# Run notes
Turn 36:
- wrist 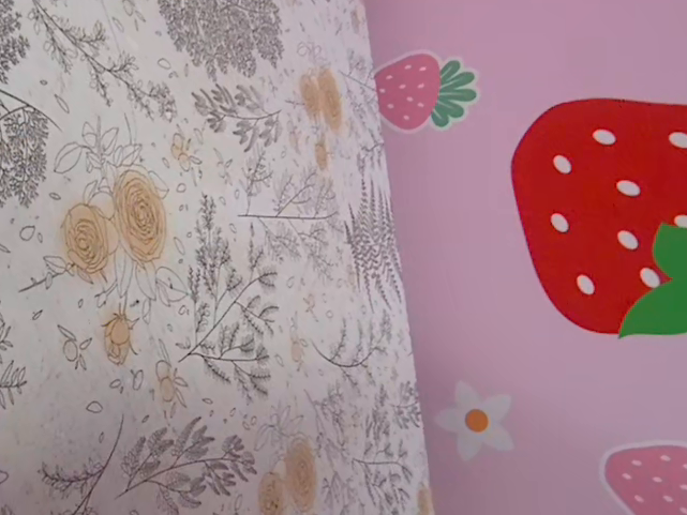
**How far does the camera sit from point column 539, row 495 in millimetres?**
654 mm

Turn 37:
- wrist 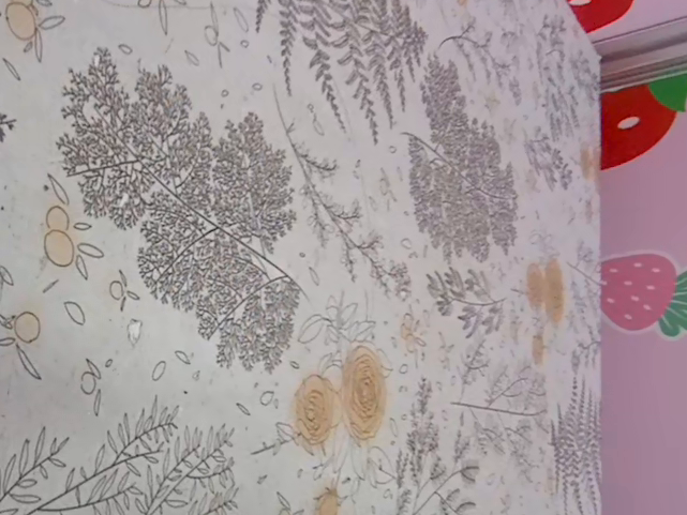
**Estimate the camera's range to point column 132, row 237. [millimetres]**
209 mm

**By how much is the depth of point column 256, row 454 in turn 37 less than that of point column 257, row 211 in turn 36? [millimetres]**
146 mm

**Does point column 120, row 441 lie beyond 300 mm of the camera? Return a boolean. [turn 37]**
false

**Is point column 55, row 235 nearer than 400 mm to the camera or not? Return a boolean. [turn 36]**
true

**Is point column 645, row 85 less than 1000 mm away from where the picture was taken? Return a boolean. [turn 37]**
true

